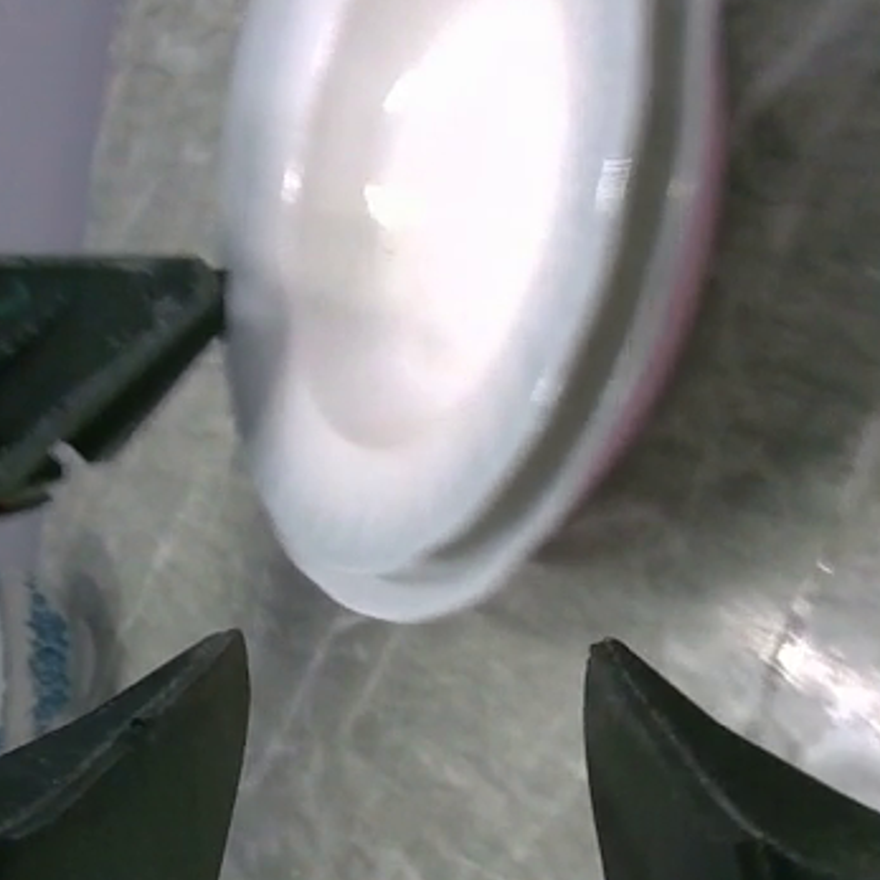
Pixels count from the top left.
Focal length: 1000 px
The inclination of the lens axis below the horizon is 38 degrees.
